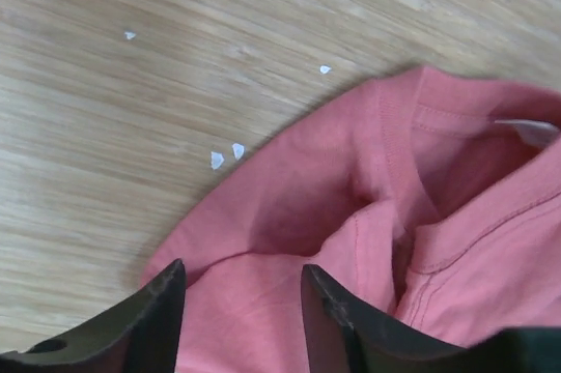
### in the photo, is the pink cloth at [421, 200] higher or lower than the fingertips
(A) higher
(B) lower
(A)

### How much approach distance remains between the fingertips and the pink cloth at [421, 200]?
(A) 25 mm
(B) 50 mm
(B)

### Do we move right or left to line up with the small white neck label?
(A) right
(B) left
(A)

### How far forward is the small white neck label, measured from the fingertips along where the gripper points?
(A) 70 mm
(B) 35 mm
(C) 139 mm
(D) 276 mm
(A)

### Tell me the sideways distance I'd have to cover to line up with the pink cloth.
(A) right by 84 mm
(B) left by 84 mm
(A)

